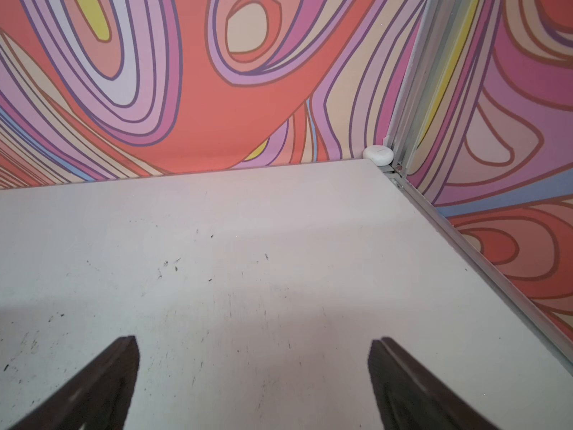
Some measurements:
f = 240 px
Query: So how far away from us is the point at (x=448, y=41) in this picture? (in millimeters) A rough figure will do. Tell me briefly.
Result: About 345 mm from the camera.
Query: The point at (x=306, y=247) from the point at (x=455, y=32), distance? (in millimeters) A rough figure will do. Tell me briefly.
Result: Roughly 321 mm.
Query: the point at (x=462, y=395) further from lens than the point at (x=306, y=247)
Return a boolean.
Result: False
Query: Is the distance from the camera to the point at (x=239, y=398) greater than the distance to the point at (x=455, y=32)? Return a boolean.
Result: False
